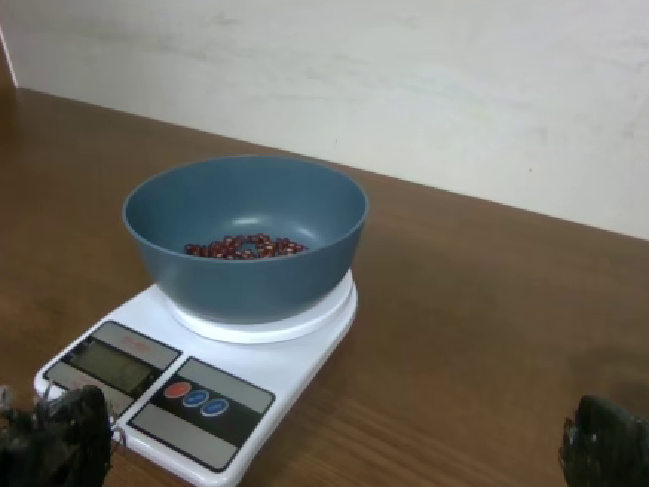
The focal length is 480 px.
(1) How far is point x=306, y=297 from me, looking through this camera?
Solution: 31.2 cm.
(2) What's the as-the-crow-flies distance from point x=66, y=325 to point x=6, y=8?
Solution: 81.4 cm.
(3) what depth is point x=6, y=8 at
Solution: 89.4 cm.
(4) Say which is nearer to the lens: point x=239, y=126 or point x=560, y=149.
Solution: Point x=560, y=149.
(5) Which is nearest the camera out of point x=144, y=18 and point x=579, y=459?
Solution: Point x=579, y=459.
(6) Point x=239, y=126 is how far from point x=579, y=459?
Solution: 72.1 cm.
